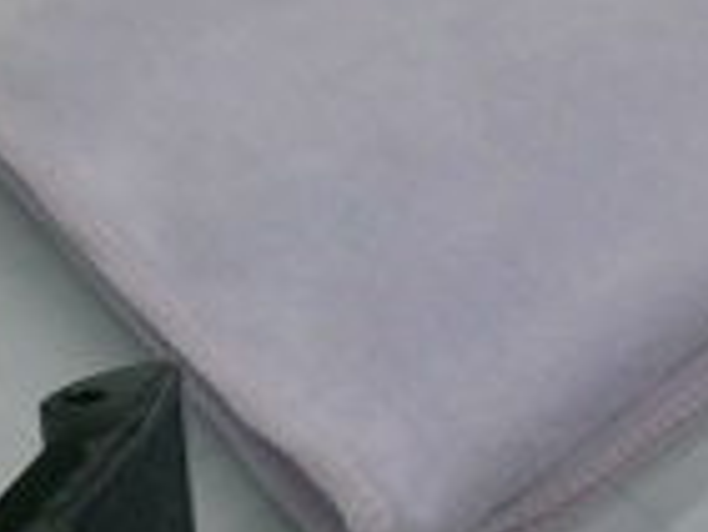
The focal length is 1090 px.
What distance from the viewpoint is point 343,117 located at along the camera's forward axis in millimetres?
220

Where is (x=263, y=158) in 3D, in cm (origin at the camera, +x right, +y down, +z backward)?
(-1.7, -2.0, -21.1)

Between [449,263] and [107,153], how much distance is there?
69 millimetres

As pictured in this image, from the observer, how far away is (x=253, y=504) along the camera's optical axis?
171mm

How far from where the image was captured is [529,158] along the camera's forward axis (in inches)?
8.33

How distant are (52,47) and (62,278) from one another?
5.3cm

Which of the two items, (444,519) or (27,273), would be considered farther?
(27,273)

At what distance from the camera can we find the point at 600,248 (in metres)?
0.192

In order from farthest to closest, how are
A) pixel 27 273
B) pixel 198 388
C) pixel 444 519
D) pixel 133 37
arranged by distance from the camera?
pixel 133 37, pixel 27 273, pixel 198 388, pixel 444 519

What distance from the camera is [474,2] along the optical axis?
0.250 m

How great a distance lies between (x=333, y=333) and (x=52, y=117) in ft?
0.253

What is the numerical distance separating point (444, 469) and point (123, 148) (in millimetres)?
94

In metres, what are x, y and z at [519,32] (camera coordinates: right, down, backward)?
(0.037, -0.050, -0.242)

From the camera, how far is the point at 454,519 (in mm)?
156

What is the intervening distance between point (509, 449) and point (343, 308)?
0.038 meters

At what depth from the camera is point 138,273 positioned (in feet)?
0.622

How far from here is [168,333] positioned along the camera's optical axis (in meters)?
0.180

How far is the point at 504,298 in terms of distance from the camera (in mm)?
184

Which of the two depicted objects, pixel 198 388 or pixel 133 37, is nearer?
pixel 198 388

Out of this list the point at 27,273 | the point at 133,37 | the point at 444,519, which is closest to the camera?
the point at 444,519

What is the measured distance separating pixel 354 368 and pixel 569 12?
0.114 m

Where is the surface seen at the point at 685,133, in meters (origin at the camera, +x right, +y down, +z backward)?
(0.066, -0.026, -0.216)
